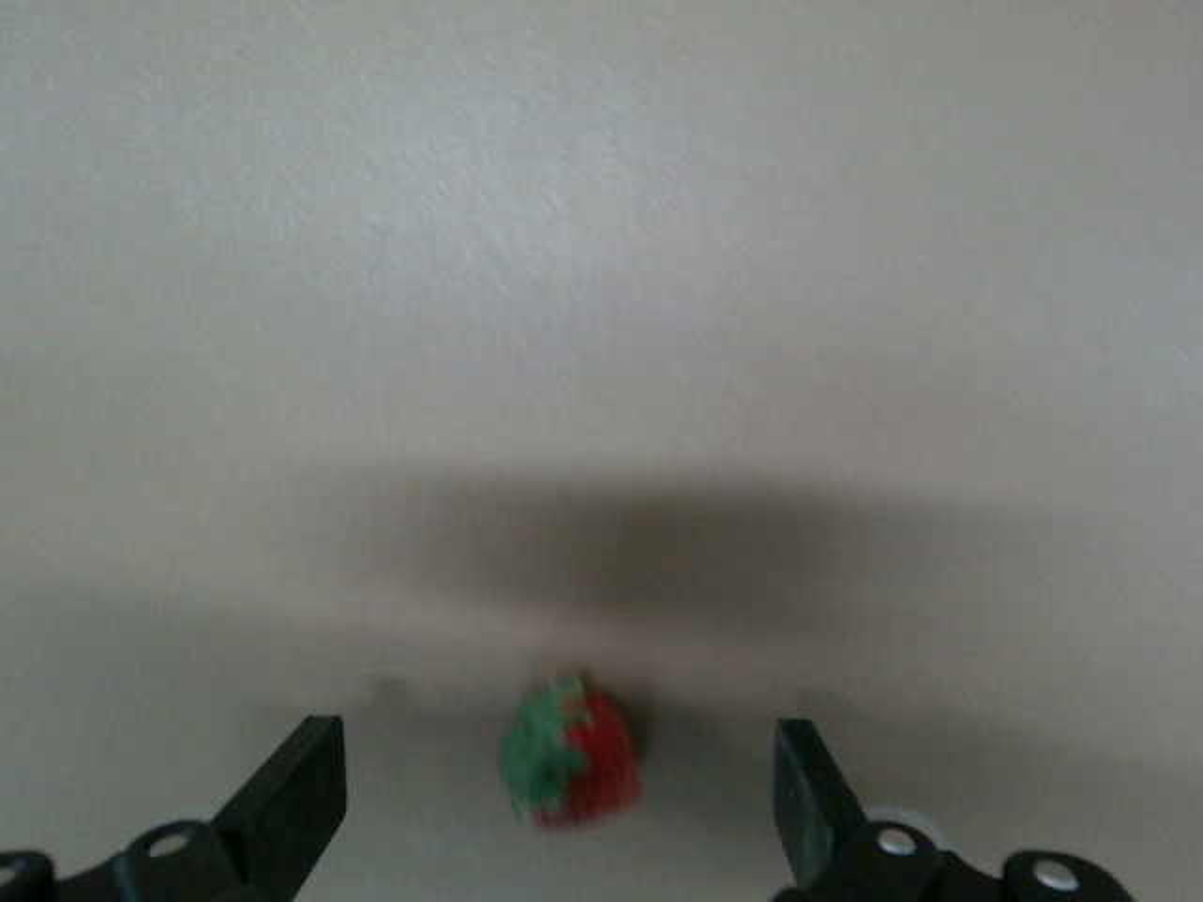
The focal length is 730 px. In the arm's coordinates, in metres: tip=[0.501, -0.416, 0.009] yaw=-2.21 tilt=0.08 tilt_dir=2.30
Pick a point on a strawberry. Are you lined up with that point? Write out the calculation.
Strawberry: pixel (566, 760)
Going straight down, the gripper lands at: (561, 734)
Error right in the image ~ 0.002 m
Error up in the image ~ -0.004 m
Image right, in the arm's axes = (cos(yaw), sin(yaw)) = (cos(-2.21), sin(-2.21)) = (-0.597, -0.803)
Image up, in the arm's axes = (-sin(yaw), cos(yaw)) = (0.803, -0.597)
Move = error right * image right + error up * image up = 0.002 * (-0.597, -0.803) + (-0.004) * (0.803, -0.597) = (-0.004, 0.001) m
New position = tip + move = (0.501, -0.416) + (-0.004, 0.001) = (0.497, -0.415) m
Distance to move = sqrt((-0.004)**2 + 0.001**2) = 0.004 m
Lined up (within 0.02 m)? 0.004 < 0.02, so yes
